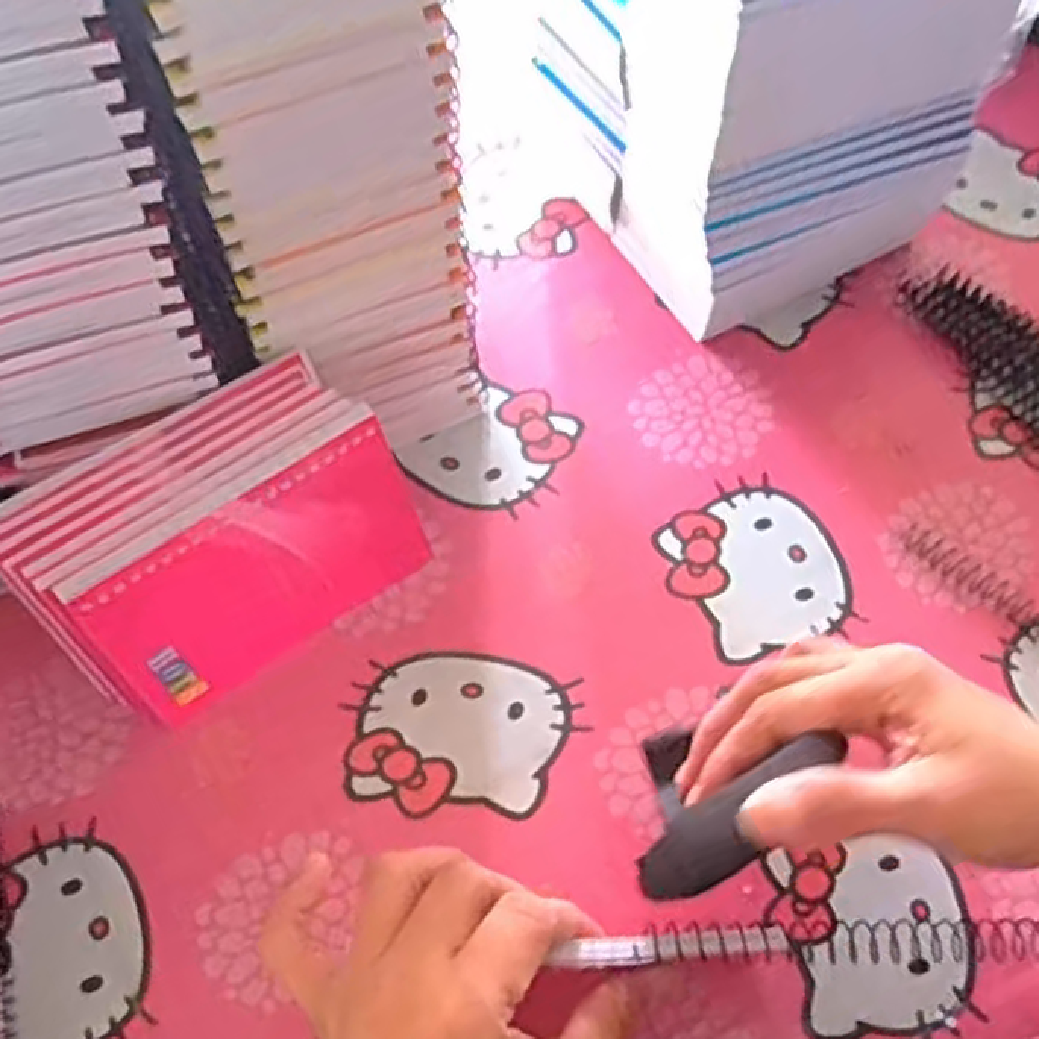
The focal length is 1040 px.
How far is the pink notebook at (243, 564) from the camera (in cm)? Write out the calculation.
Opposite edges: (98, 670), (406, 478)
True size ≈ 14.2 cm
Size in pixels = √((406 - 98)² + (670 - 478)²) = 363 px
Distance = focal length × true size / size in pixels = 1040 × 14.2 / 363 = 40.7 cm
